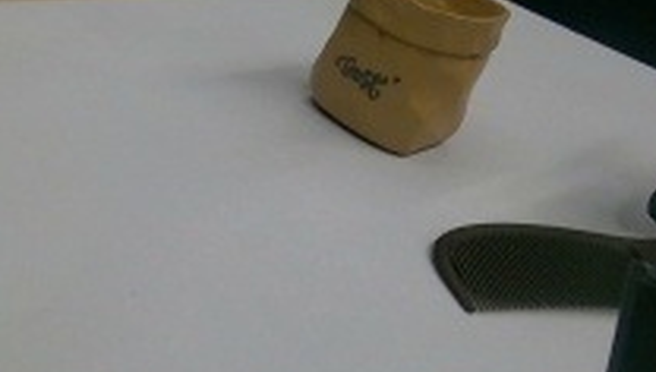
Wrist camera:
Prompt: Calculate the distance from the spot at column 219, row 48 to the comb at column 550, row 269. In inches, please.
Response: 9.1 inches

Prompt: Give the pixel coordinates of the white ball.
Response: not visible

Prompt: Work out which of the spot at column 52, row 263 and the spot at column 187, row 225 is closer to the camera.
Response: the spot at column 52, row 263

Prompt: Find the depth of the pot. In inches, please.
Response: 13.7 inches

